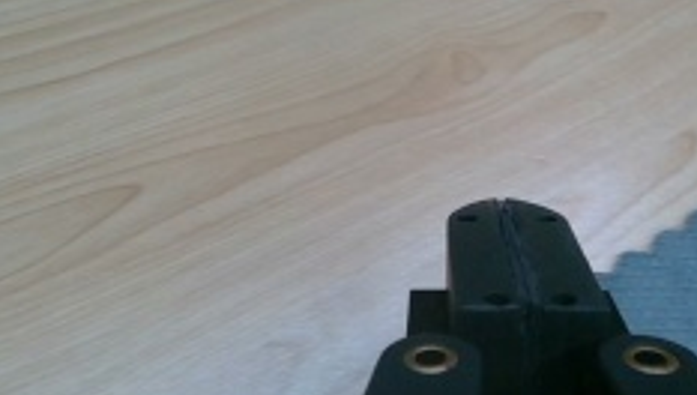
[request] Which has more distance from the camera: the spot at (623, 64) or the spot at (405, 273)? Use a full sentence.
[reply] Of the spot at (405, 273) and the spot at (623, 64), the one sitting further away is the spot at (623, 64).
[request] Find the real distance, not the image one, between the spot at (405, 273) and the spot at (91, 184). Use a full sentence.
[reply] The spot at (91, 184) lies at a distance from the spot at (405, 273) of about 8.9 centimeters.
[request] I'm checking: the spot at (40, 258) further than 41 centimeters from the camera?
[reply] nope
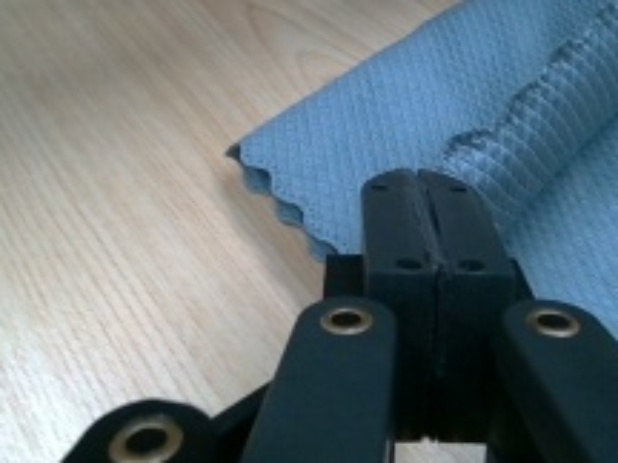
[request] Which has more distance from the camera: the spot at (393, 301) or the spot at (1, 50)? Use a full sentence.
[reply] Of the spot at (1, 50) and the spot at (393, 301), the one sitting further away is the spot at (1, 50).
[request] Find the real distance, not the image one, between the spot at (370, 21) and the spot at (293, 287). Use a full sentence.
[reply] The spot at (293, 287) lies at a distance from the spot at (370, 21) of about 10.1 centimeters.
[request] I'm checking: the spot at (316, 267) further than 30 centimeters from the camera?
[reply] nope
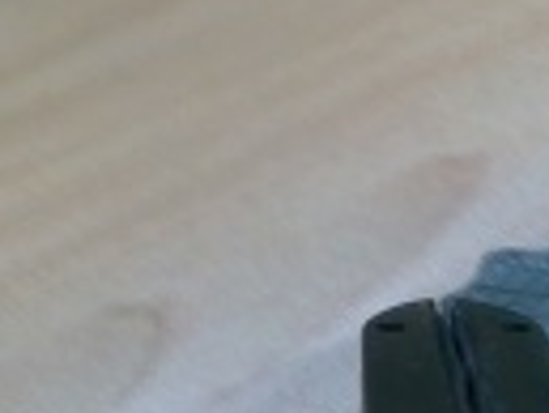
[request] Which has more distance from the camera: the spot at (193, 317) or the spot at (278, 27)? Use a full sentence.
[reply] Of the spot at (278, 27) and the spot at (193, 317), the one sitting further away is the spot at (278, 27).
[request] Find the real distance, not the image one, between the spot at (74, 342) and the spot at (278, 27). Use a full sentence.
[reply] The spot at (278, 27) lies at a distance from the spot at (74, 342) of about 6.1 centimeters.
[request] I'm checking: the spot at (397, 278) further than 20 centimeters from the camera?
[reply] nope
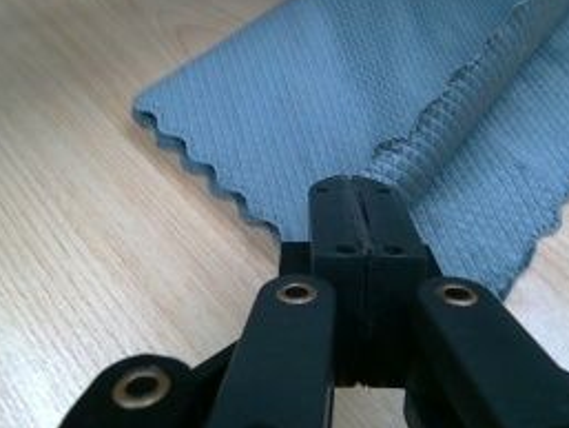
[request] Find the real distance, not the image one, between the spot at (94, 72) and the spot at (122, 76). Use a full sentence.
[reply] The spot at (122, 76) lies at a distance from the spot at (94, 72) of about 1.1 centimeters.
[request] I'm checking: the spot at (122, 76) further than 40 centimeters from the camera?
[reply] nope
